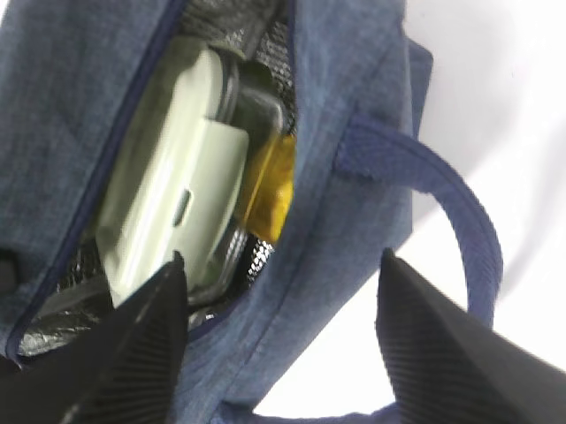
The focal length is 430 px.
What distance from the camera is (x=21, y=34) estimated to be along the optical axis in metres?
0.156

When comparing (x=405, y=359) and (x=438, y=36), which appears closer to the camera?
(x=405, y=359)

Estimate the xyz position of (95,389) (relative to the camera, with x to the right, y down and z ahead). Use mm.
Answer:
(-28, 29, 65)

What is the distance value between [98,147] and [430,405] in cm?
16.2

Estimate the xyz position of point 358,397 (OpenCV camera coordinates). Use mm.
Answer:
(50, 136, 295)

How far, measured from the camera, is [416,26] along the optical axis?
0.924 feet

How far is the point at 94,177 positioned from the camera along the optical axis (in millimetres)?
194

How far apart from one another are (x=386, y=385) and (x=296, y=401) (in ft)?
0.225

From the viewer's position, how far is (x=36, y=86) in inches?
6.49

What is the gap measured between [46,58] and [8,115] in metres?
0.026

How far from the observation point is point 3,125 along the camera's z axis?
0.540 feet

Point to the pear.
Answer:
(267,189)

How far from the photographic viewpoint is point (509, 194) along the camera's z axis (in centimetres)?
25.5

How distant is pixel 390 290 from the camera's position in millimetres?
106

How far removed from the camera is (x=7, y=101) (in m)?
0.162

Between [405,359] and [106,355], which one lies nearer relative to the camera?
[106,355]

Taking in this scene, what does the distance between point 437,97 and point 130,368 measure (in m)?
0.250
